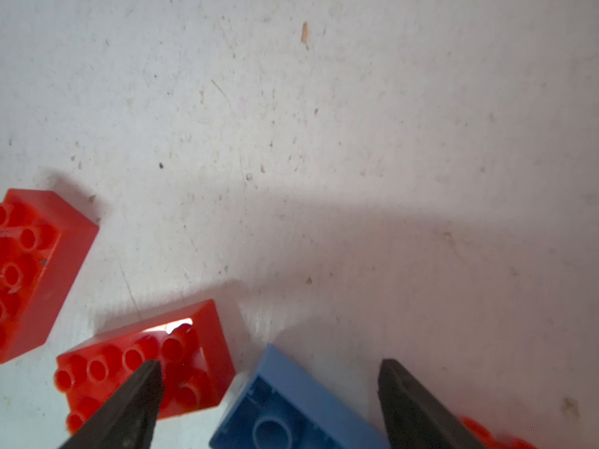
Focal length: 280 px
<question>The upturned blue lego @ <289, 421> is how far from the camera?</question>
<answer>9.2 cm</answer>
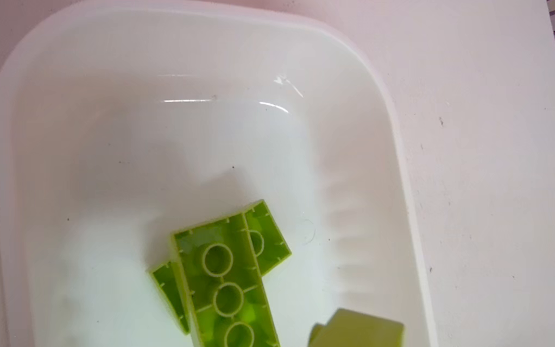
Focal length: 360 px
<question>The end tub @ <206, 30> is how far from the camera?</question>
<answer>15.6 cm</answer>
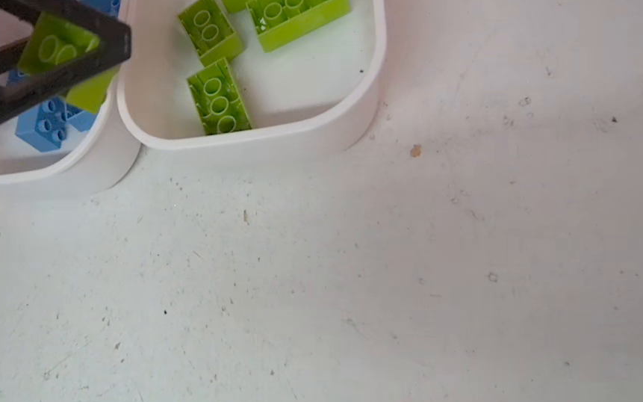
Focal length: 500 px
<question>The surface at <290, 20> is how far from the camera?</question>
<answer>33.5 cm</answer>
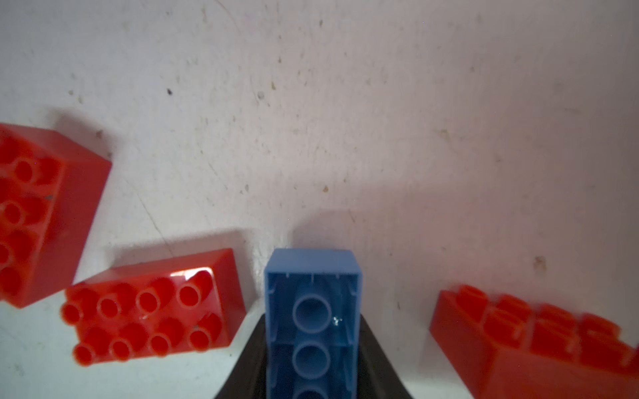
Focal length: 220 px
<question>The surface at <434, 101> is how far from the camera?</question>
<answer>8.8 cm</answer>
